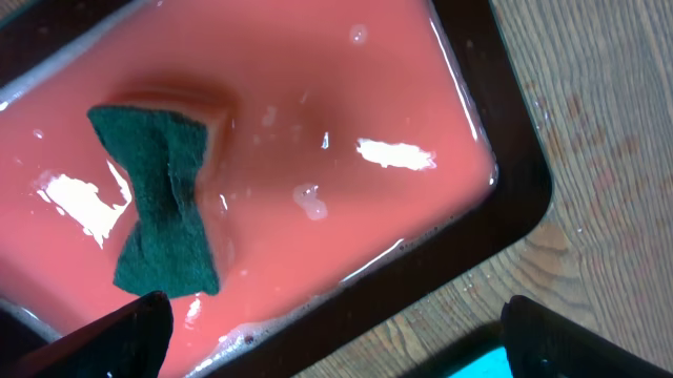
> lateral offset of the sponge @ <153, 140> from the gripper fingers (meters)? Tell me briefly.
Something like 0.074 metres left.
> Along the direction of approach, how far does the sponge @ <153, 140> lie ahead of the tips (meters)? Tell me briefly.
About 0.062 metres.
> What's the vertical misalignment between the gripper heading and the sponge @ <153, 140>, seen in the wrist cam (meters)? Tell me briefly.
0.030 metres up in the wrist view.
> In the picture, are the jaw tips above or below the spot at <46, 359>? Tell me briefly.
In the picture, the jaw tips are above the spot at <46, 359>.
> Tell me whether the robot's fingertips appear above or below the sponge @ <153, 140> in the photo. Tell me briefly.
In the photo, the robot's fingertips are below the sponge @ <153, 140>.
